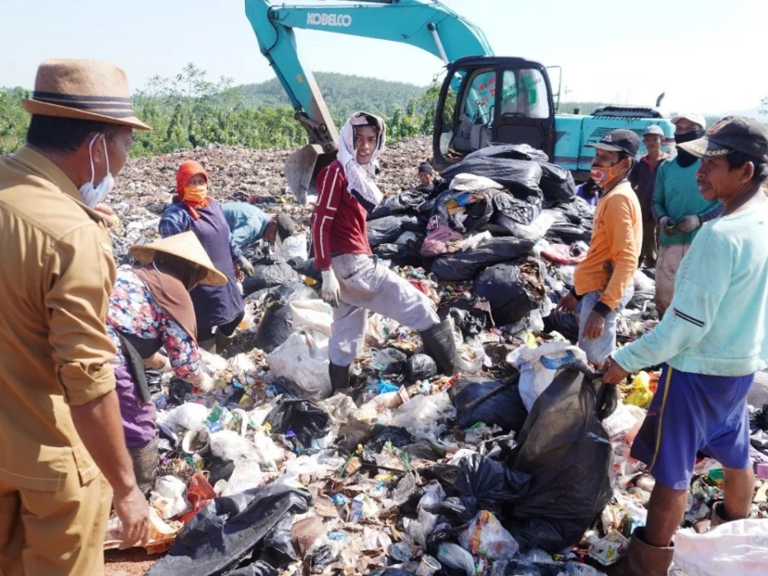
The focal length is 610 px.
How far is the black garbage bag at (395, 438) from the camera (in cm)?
335.4
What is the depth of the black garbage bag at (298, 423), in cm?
346.9
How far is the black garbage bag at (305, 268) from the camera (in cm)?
545.3
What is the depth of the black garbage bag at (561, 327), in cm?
458.6
